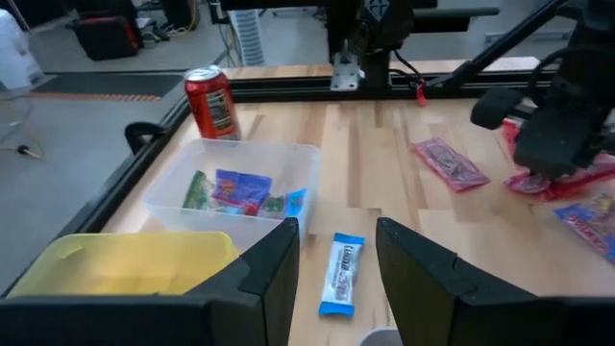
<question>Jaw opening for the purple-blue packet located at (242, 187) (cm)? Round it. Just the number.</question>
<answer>4</answer>
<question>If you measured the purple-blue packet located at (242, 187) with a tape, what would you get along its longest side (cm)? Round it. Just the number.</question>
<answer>7</answer>
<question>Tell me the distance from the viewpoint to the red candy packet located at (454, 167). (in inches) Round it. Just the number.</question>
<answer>17</answer>
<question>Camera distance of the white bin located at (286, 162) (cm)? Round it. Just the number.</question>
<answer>42</answer>
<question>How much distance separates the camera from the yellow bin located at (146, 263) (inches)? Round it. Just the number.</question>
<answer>13</answer>
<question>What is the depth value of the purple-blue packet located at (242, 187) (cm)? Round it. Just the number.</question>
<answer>40</answer>
